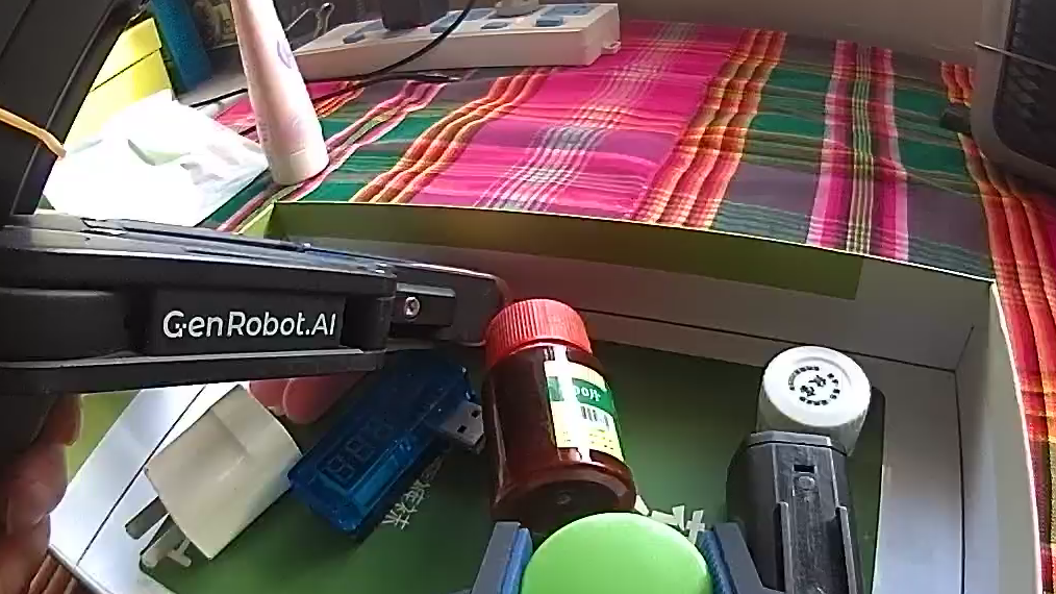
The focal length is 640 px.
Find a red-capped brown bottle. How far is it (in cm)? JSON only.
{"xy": [557, 422], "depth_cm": 13.2}
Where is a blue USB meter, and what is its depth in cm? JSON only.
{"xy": [380, 448], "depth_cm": 15.1}
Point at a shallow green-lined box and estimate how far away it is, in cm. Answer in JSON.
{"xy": [974, 412], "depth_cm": 14.7}
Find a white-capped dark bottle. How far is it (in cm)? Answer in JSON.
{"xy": [816, 394], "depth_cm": 14.5}
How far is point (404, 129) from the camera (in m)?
0.315
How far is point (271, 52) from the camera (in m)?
0.242
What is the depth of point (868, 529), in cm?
14.0
